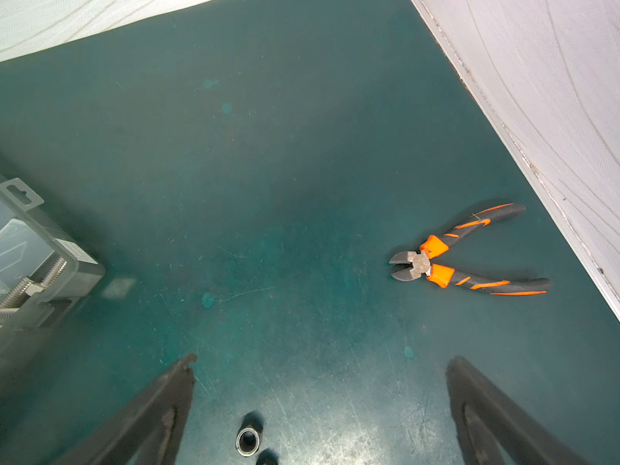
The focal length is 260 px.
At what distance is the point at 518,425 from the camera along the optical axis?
0.069 meters

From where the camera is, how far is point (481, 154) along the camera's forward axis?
1.019ft

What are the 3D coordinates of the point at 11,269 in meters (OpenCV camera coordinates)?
(-0.287, 0.033, 0.265)

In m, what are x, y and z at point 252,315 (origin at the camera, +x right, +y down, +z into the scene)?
(-0.058, 0.081, 0.277)

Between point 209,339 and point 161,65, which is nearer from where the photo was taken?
point 209,339

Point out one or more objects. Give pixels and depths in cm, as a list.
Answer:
- black nut (248,441): 24.9 cm

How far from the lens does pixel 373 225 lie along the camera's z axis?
29.4 cm

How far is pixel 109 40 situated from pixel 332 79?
1.047ft

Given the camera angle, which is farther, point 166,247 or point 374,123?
point 374,123

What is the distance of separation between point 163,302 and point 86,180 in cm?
17.4

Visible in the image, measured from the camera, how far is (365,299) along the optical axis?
0.905ft

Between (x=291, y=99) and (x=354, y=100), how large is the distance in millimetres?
82

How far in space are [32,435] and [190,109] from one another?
0.353m

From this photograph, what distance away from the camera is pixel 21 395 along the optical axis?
0.270 meters

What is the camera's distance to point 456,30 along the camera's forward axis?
38.7cm

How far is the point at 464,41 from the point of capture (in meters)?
0.382

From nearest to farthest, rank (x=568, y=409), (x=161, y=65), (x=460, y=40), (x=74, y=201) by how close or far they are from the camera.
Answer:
(x=568, y=409)
(x=74, y=201)
(x=161, y=65)
(x=460, y=40)

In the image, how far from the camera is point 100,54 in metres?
0.366
